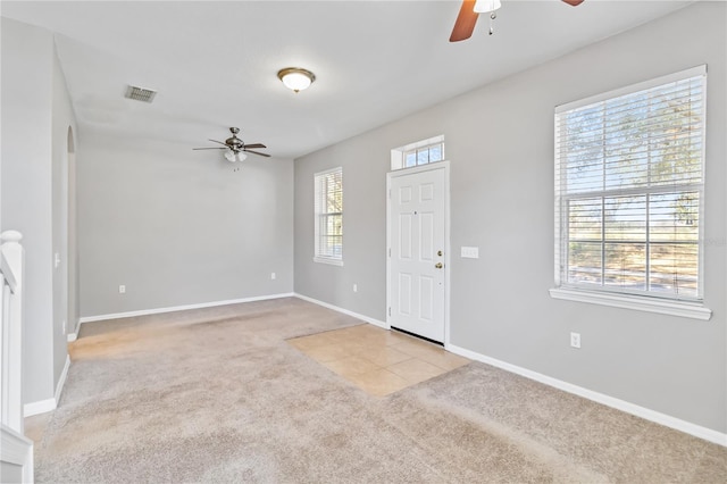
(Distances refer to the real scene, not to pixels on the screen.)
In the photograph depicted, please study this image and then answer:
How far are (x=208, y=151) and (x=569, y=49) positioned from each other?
5323 millimetres

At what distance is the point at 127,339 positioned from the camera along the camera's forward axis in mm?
4289

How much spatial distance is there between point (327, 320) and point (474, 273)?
2407 mm

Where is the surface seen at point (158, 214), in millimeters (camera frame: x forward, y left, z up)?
(5594, 3228, 438)

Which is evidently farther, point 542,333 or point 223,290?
point 223,290

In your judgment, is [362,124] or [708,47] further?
[362,124]

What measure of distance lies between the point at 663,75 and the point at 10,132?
176 inches

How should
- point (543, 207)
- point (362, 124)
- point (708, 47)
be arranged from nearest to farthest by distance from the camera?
point (708, 47) → point (543, 207) → point (362, 124)

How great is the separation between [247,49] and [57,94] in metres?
1.58

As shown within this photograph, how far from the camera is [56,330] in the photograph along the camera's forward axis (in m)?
2.83

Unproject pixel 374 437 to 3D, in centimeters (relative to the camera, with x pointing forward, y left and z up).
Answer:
(224, -7, -124)

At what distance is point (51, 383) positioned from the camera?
2.58 meters

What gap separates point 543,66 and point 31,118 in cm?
398

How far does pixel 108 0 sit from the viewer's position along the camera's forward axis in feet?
7.37

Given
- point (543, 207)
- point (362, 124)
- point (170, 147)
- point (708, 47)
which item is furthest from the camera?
point (170, 147)

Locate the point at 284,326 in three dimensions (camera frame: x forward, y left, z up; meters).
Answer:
(4.88, 1.08, -1.16)

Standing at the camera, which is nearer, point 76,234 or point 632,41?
point 632,41

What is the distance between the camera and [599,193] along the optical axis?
2.73m

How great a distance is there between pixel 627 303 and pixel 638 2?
2.01 metres

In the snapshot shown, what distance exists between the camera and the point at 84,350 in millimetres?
3879

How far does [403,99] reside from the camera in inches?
152

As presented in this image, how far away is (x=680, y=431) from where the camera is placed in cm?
232

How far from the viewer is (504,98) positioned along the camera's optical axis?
3.33 meters
